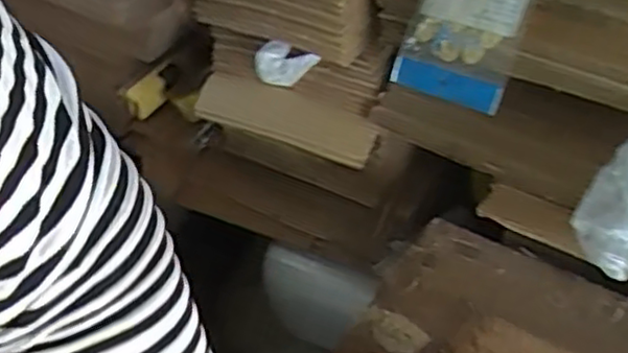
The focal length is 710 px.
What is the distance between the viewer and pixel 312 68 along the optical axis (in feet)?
2.99

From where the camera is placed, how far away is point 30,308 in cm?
28.0

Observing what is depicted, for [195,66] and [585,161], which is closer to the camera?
[585,161]

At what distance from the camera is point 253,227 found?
103.5 cm

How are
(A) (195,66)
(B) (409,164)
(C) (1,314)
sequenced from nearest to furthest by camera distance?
(C) (1,314) → (B) (409,164) → (A) (195,66)

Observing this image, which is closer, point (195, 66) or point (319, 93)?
point (319, 93)

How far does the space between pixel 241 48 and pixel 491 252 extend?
45.4cm

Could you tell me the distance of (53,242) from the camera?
0.867 ft

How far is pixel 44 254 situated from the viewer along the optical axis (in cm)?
26.5

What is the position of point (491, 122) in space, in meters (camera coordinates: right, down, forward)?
(0.199, -0.060, 0.778)

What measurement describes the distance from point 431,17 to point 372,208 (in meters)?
0.27

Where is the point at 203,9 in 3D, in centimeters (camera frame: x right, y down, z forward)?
(-15.2, -23.1, 101.1)

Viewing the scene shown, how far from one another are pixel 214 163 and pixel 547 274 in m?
0.56

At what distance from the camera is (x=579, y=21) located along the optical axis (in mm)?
714

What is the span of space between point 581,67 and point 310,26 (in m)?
0.34

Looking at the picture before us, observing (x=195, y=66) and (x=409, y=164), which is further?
(x=195, y=66)

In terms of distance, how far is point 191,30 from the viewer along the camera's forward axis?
1153 millimetres

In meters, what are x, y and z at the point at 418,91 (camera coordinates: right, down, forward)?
(0.121, -0.097, 0.808)

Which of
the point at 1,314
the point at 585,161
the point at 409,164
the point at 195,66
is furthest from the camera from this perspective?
the point at 195,66

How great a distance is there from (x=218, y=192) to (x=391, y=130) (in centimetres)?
34.1

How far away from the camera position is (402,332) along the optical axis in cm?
66.9

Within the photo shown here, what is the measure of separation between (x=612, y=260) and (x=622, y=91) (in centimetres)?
17.8

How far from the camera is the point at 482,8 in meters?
0.75
